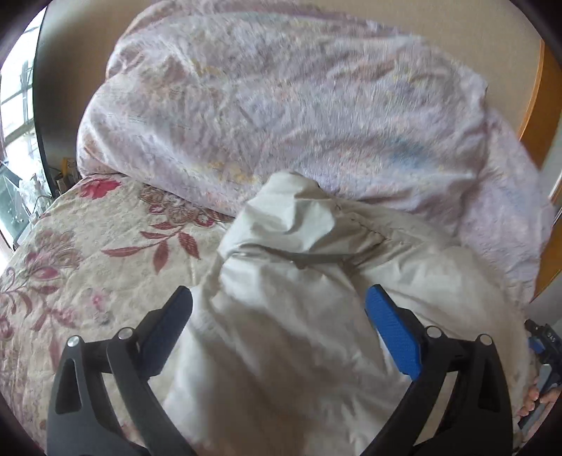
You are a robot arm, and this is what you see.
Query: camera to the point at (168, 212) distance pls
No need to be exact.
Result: 9 inches.
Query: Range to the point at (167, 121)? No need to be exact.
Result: 8 inches.
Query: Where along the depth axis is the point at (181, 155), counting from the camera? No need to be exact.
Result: 8 inches.
